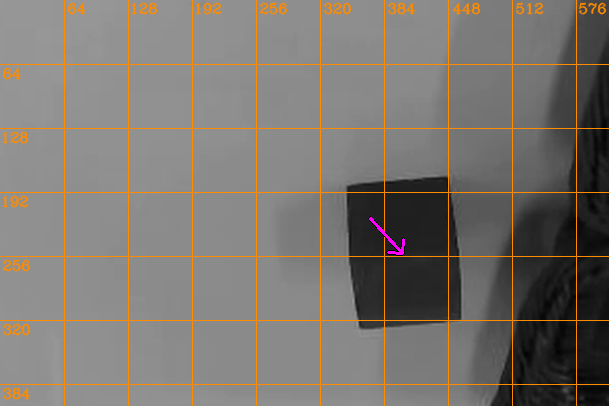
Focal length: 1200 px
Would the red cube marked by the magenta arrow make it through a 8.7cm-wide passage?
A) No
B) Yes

B) Yes

